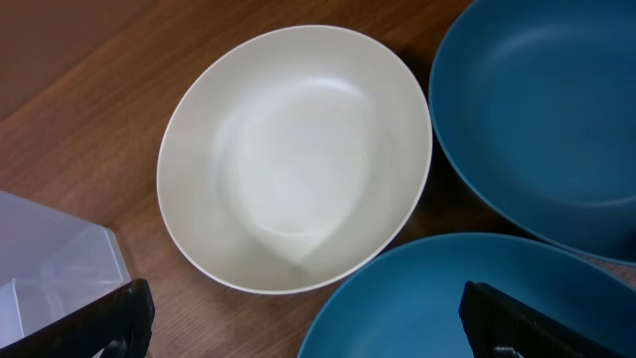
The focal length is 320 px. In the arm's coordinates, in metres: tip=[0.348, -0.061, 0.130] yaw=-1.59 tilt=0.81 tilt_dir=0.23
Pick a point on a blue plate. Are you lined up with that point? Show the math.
Blue plate: at (390, 316)
Spot straight below the gripper: (358, 296)
Offset right in the image ≈ 0.016 m
Offset up in the image ≈ -0.012 m
Image right, in the arm's axes = (cos(yaw), sin(yaw)) = (cos(-1.59), sin(-1.59)) = (-0.019, -1.000)
Image up, in the arm's axes = (-sin(yaw), cos(yaw)) = (1.000, -0.019)
Move = offset right · image right + offset up · image up = 0.016 · (-0.019, -1.000) + (-0.012) · (1.000, -0.019) = (-0.012, -0.016) m
Target = tip + move = (0.348, -0.061) + (-0.012, -0.016) = (0.336, -0.077) m
Length of the move = √((-0.012)² + (-0.016)²) = 0.02000 m
Lined up (within 0.02 m)? 0.02000 ≥ 0.02, so no
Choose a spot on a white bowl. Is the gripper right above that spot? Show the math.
White bowl: at (296, 145)
Spot straight below the gripper: (358, 296)
Offset right in the image ≈ -0.053 m
Offset up in the image ≈ 0.121 m
Image right, in the arm's axes = (cos(yaw), sin(yaw)) = (cos(-1.59), sin(-1.59)) = (-0.019, -1.000)
Image up, in the arm's axes = (-sin(yaw), cos(yaw)) = (1.000, -0.019)
Move = offset right · image right + offset up · image up = -0.053 · (-0.019, -1.000) + 0.121 · (1.000, -0.019) = (0.122, 0.051) m
Target = tip + move = (0.348, -0.061) + (0.122, 0.051) = (0.470, -0.010) m
Length of the move = √(0.122² + 0.051²) = 0.132 m
Lined up (within 0.02 m)? 0.132 ≥ 0.02, so no
